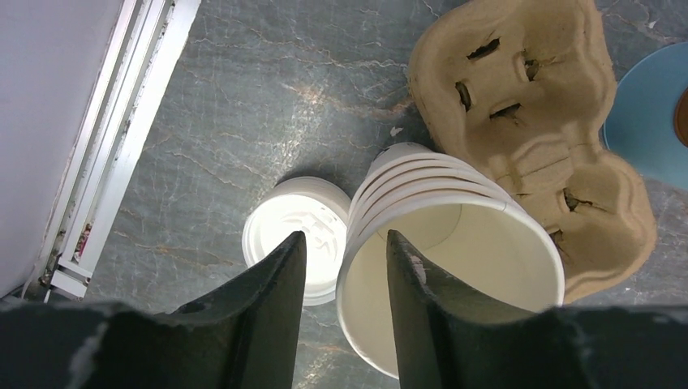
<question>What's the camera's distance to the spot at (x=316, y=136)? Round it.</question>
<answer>0.30 m</answer>
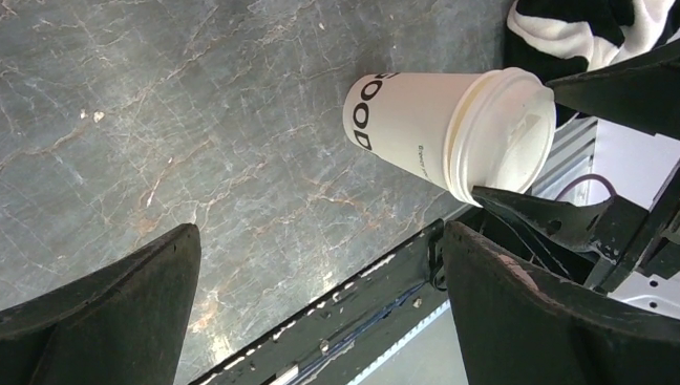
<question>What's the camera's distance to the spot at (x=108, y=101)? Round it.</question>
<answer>0.24 m</answer>
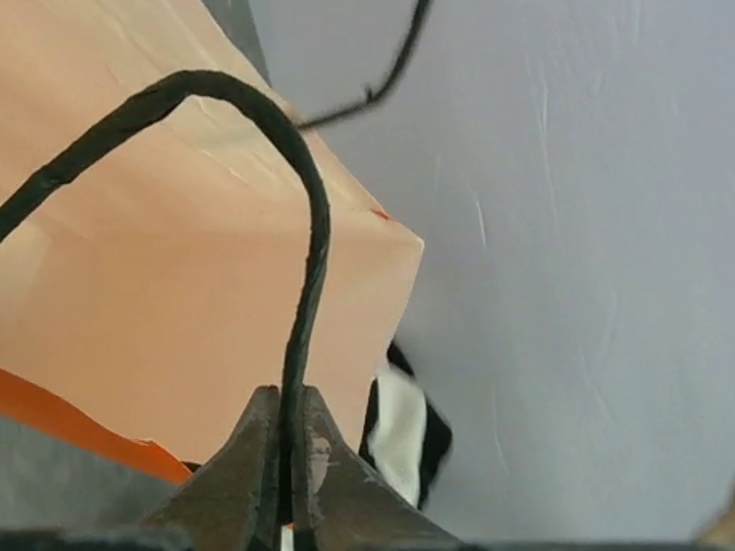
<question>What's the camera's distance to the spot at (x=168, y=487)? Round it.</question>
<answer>0.50 m</answer>
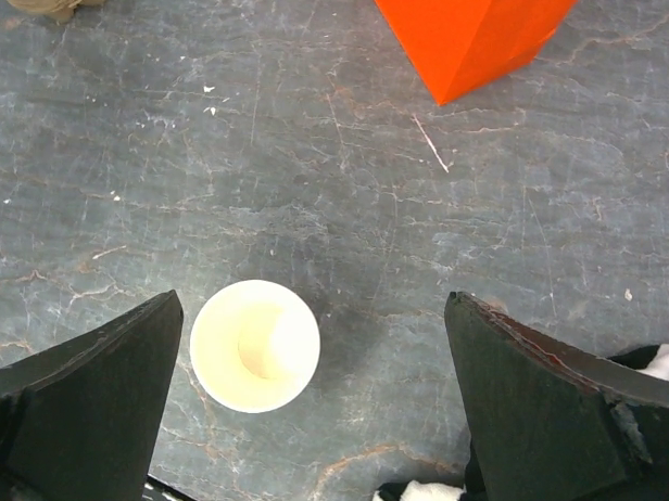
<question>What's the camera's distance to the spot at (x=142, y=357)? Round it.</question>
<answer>0.11 m</answer>
